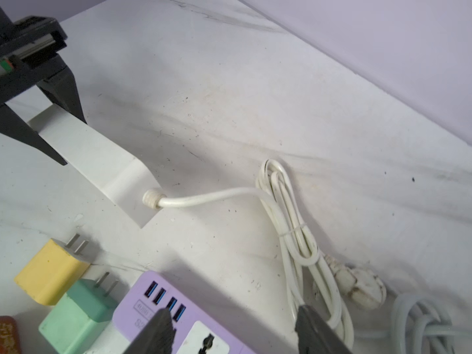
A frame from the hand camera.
In the pointing direction, the distance still to close between the jaws and the yellow plug located at (54, 270) is nine centimetres.
The along-axis distance from the fingertips to the green plug located at (80, 316) works out to six centimetres.
The Euclidean distance from the gripper fingertips to the purple socket block is thirteen centimetres.
The sideways correction needed to align the end effector with the yellow plug located at (54, 270) is seventeen centimetres left.
